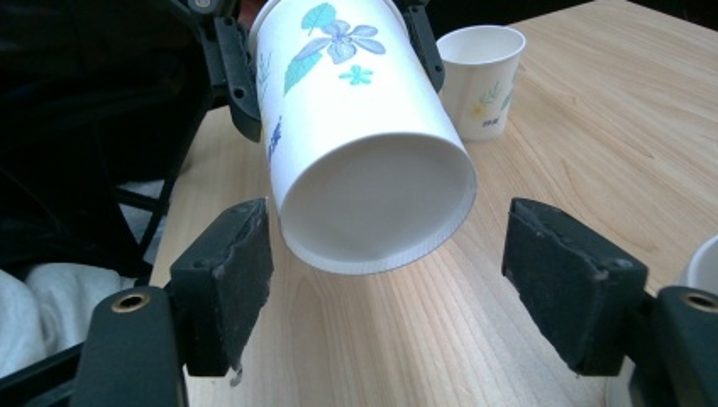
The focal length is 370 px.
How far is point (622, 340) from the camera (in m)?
0.067
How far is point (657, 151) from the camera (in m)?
0.288
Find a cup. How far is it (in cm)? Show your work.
Location: (480, 50)
Edges: (480, 26), (480, 139)
Size in the image = 139 - 26 = 113 px
Physical size ~ 9.9 cm
Depth = focal length * physical size / size in the image = 370 * 9.9 / 113 = 32.4 cm
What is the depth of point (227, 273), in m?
0.069
